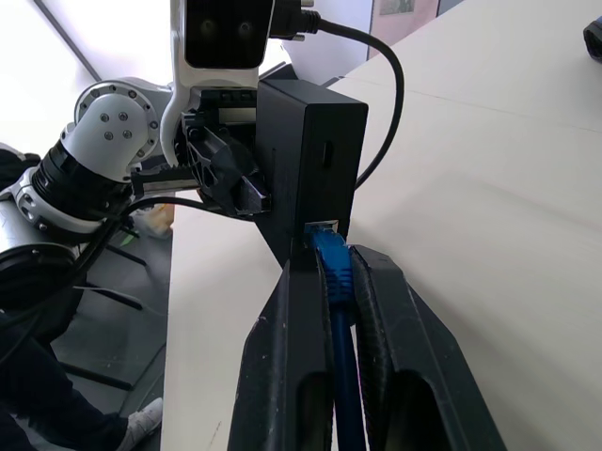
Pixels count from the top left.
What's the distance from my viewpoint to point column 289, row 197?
11.6 cm
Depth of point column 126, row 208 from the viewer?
29.1 cm
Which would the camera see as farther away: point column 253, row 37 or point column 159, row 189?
point column 159, row 189
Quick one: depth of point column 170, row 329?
33.3 cm
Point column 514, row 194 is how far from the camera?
27.1 cm
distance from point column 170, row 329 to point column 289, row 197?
26.5 cm
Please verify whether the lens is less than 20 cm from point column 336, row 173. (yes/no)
yes
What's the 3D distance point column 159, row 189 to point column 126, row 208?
11.1 cm
